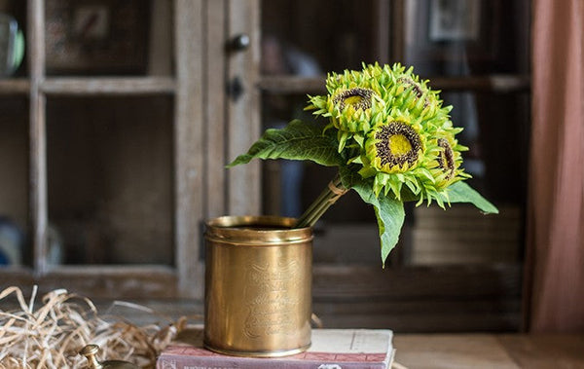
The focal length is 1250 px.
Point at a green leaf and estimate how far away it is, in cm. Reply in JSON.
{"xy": [296, 145], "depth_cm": 119.2}
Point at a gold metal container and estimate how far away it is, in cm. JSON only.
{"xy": [257, 286], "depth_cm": 117.4}
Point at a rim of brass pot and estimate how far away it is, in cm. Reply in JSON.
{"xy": [256, 230], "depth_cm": 120.9}
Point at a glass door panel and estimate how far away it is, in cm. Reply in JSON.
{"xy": [109, 180], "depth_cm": 168.3}
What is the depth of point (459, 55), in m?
1.594
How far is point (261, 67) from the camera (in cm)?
158.5
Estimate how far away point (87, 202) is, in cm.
168.2
